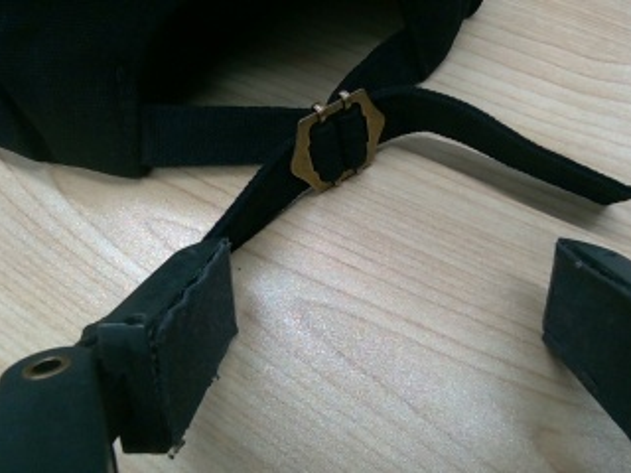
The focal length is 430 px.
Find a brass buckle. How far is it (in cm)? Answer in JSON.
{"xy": [304, 172], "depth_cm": 11.8}
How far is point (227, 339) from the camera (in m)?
0.100
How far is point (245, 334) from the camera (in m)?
0.105
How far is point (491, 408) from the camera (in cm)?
9.6
